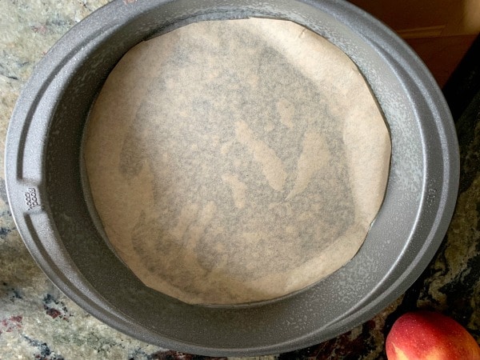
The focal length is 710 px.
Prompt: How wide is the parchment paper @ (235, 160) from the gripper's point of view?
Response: about 22.3 cm

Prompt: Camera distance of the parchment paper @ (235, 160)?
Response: about 52.8 cm

